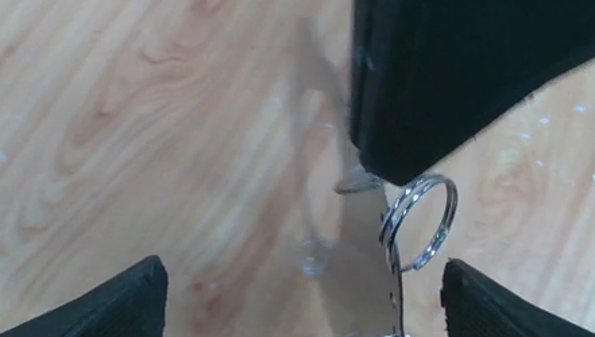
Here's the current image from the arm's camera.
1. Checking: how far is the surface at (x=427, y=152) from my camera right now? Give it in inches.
Close to 3in.
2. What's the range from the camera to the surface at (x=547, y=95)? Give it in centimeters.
Somewhere near 32cm.
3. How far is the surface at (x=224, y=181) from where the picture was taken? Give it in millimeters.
Roughly 306mm from the viewpoint.
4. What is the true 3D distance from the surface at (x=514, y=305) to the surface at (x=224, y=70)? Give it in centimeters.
25cm or so.
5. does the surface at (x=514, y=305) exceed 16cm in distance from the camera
no
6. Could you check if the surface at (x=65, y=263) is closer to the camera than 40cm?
yes
